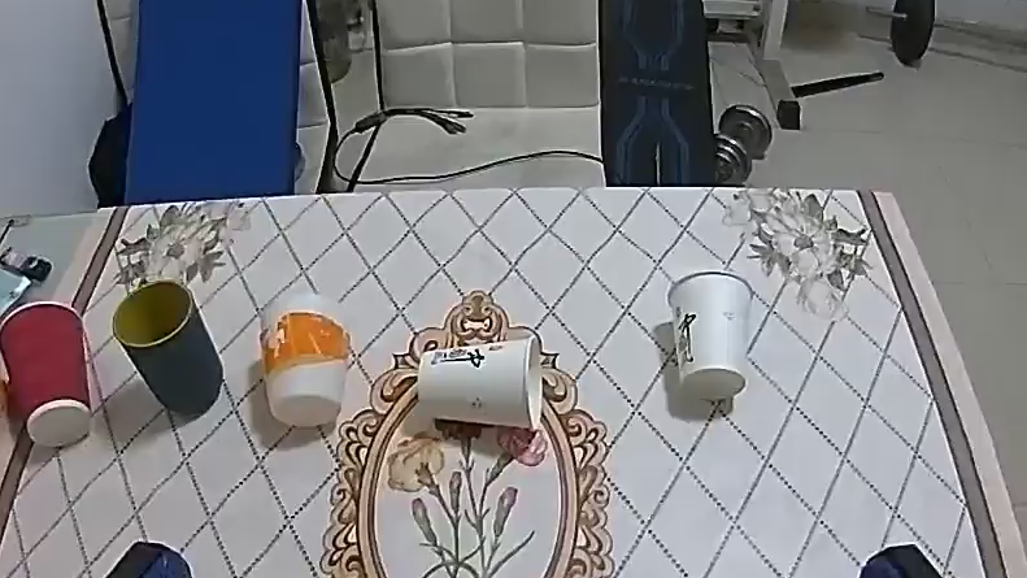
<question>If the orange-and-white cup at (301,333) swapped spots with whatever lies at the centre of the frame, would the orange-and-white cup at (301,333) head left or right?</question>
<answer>right</answer>
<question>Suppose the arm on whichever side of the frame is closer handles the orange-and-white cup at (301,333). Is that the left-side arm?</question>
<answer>yes</answer>
